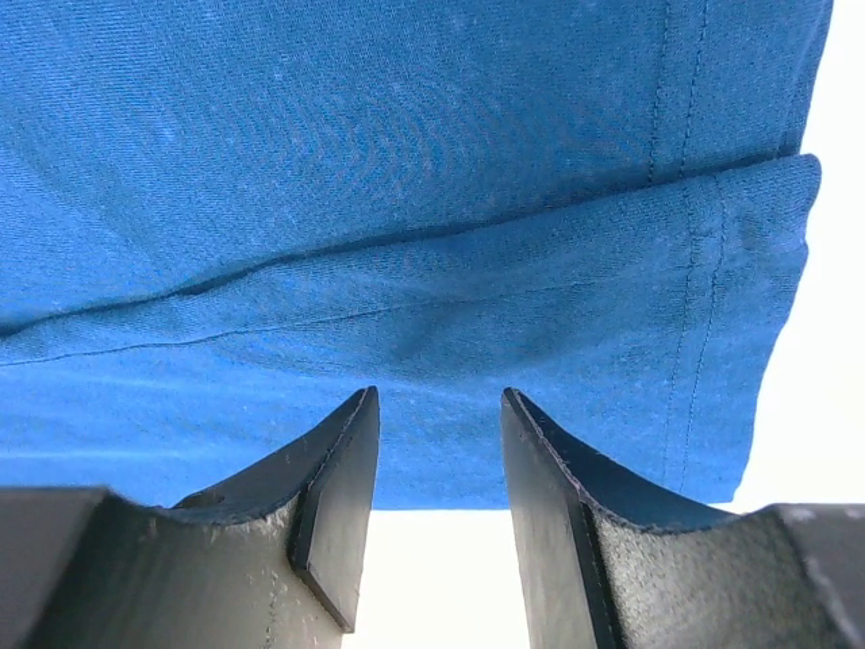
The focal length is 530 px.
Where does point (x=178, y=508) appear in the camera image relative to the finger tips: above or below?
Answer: below
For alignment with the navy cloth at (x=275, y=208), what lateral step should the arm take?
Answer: 4.2 cm left
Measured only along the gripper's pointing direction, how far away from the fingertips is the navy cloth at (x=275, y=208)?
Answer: roughly 2.9 cm
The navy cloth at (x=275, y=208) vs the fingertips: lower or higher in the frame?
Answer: higher
